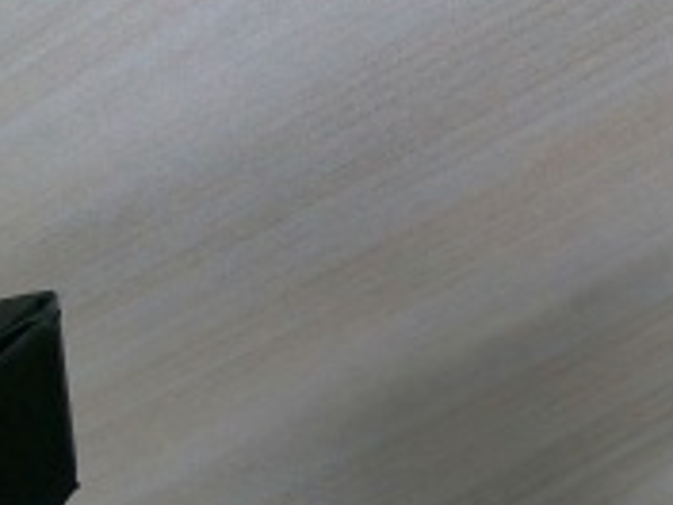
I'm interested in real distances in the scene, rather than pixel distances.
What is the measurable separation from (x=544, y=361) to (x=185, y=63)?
8.0 cm

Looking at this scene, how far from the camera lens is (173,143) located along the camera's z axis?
0.15 metres

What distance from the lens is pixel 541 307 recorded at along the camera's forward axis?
13.5 cm

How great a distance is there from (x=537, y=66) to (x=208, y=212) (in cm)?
6.1

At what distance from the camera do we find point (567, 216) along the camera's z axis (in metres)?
0.14

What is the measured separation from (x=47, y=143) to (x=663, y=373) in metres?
0.11

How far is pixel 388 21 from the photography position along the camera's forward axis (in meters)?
0.14

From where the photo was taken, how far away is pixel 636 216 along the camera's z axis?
13.3 centimetres

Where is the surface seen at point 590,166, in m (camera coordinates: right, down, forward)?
(0.042, -0.014, 0.134)

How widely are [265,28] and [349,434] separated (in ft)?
0.23

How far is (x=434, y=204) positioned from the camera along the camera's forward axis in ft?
0.46

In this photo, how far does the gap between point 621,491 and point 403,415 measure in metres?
0.04

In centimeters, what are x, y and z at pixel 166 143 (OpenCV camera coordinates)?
(-2.9, -1.9, 14.8)

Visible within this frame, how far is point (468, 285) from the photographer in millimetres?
137

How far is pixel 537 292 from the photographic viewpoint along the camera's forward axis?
135mm

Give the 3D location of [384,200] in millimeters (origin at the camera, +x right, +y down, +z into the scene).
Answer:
(8, -9, 140)

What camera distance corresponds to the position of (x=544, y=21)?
0.448 ft

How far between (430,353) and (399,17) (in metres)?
0.06
